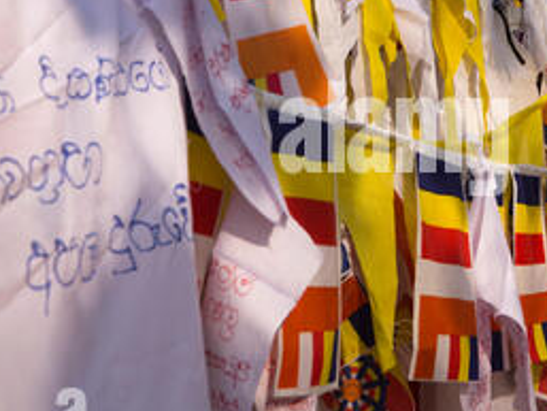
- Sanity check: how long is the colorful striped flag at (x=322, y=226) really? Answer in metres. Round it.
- Around 0.3 m, longest side.
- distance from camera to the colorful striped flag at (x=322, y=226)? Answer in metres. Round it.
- Its depth is about 1.3 m.
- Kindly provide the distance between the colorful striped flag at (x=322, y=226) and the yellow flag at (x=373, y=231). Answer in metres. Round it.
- Roughly 0.1 m in a straight line.
